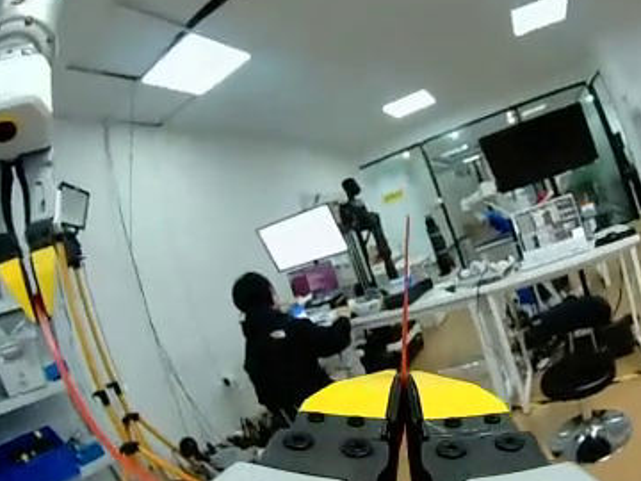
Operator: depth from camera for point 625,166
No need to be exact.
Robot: Approximately 4.0 meters.
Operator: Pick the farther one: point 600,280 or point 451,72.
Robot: Point 451,72.
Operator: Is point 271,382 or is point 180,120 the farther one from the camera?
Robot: Point 180,120.
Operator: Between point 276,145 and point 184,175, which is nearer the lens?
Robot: Point 184,175.
